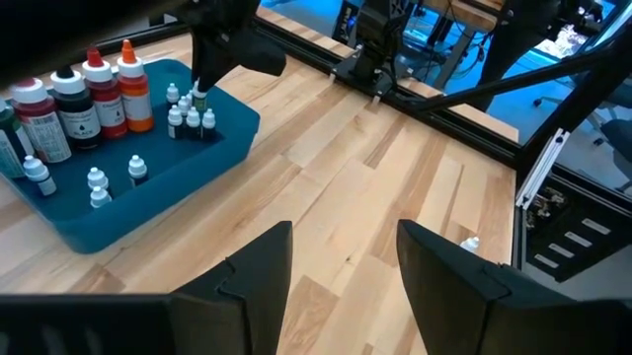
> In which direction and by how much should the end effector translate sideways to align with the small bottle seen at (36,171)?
Probably 29.3 cm to the left.
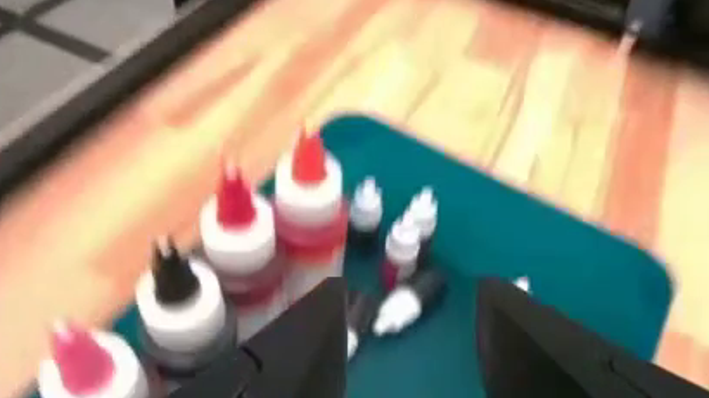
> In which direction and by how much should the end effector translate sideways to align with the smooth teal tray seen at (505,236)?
Probably 6.3 cm to the right.
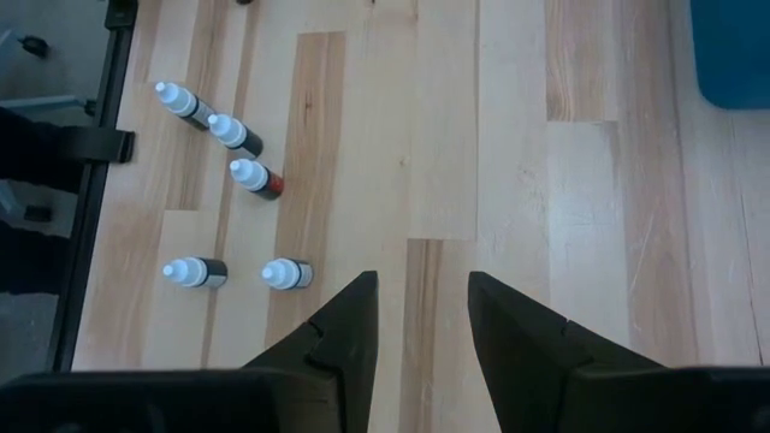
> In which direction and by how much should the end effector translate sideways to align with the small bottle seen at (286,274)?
Probably 6.7 cm to the left.
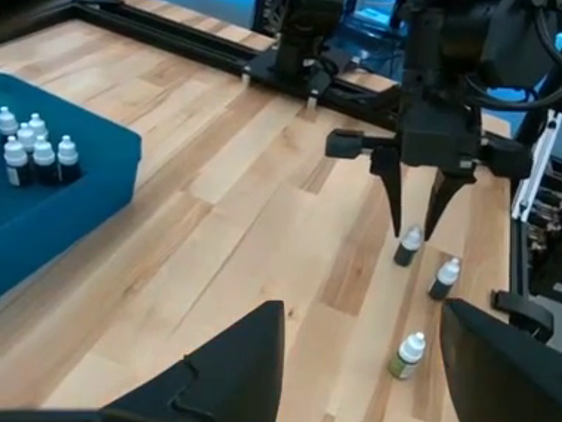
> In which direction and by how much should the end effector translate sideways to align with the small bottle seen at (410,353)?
Probably 5.7 cm to the right.
